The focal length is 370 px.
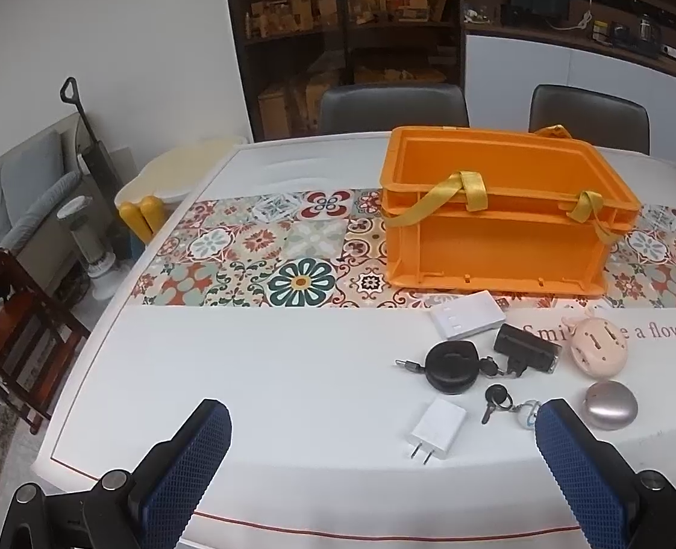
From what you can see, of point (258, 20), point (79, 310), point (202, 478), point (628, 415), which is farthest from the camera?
point (79, 310)

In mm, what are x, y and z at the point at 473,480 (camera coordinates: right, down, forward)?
(114, 180, 271)

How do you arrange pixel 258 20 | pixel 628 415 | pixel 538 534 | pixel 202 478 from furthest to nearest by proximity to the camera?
pixel 258 20 → pixel 628 415 → pixel 538 534 → pixel 202 478

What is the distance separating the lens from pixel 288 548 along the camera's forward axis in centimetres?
24.9

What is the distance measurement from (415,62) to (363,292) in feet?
4.860

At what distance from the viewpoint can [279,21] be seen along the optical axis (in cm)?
121.7

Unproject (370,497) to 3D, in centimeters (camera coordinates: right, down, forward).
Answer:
(2.4, 19.1, 27.6)

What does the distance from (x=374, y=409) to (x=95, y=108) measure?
7.521 ft

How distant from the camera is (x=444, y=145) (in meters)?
0.488

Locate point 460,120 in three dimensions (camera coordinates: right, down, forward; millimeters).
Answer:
(297, -395, 841)

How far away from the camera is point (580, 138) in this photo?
0.788 meters

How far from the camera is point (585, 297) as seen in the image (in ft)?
1.320

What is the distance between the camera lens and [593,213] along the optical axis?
1.024 ft

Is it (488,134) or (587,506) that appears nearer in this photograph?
(587,506)

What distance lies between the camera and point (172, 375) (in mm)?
405

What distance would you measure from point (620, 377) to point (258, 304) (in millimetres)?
452

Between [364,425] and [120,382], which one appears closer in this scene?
[364,425]

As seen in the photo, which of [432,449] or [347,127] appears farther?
[347,127]

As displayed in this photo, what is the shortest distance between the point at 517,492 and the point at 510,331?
0.545 feet

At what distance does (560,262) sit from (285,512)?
15.91 inches

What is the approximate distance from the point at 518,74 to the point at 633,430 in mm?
1240

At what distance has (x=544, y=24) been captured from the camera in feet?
3.881

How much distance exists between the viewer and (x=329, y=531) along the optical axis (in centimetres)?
25.7
